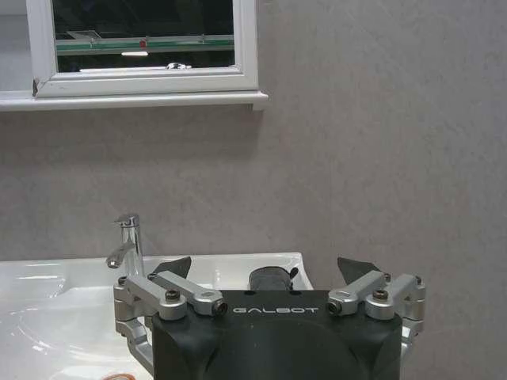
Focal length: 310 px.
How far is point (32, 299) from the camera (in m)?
0.715
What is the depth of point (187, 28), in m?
0.682
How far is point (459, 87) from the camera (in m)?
0.778
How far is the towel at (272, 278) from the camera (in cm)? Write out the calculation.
Actual size ≈ 9.9 cm
Endpoints: (249, 278), (292, 278)
Size in the image = 292 − 249 = 43 px
Depth = focal length × actual size ÷ size in the image = 310 × 9.9 ÷ 43 = 71.4 cm
